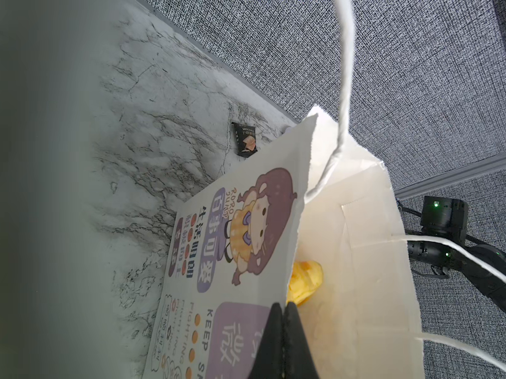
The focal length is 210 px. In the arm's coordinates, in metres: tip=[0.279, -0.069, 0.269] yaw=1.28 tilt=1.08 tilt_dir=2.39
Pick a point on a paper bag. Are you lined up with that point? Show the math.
Paper bag: at (244, 225)
Where the gripper would land if lowered straight down: (242, 312)
Error right in the image: about 0.001 m
Error up in the image: about 0.046 m
Image right, in the arm's axes = (cos(yaw), sin(yaw)) = (cos(1.28), sin(1.28)) = (0.287, 0.958)
Image up, in the arm's axes = (-sin(yaw), cos(yaw)) = (-0.958, 0.287)
Move = error right * image right + error up * image up = 0.001 * (0.287, 0.958) + 0.046 * (-0.958, 0.287) = (-0.044, 0.014) m
New position = tip + move = (0.279, -0.069) + (-0.044, 0.014) = (0.235, -0.055) m
Distance to move = sqrt((-0.044)^2 + 0.014^2) = 0.046 m
Lined up (within 0.02 m)? 0.046 >= 0.02, so no
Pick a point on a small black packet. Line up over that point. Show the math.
Small black packet: at (244, 132)
Where the gripper would land if lowered straight down: (242, 312)
Error right in the image: about 0.109 m
Error up in the image: about 0.305 m
Image right, in the arm's axes = (cos(yaw), sin(yaw)) = (cos(1.28), sin(1.28)) = (0.287, 0.958)
Image up, in the arm's axes = (-sin(yaw), cos(yaw)) = (-0.958, 0.287)
Move = error right * image right + error up * image up = 0.109 * (0.287, 0.958) + 0.305 * (-0.958, 0.287) = (-0.261, 0.192) m
New position = tip + move = (0.279, -0.069) + (-0.261, 0.192) = (0.018, 0.123) m
Distance to move = sqrt((-0.261)^2 + 0.192^2) = 0.324 m
Lined up before the move (within 0.02 m)? 0.324 >= 0.02, so no
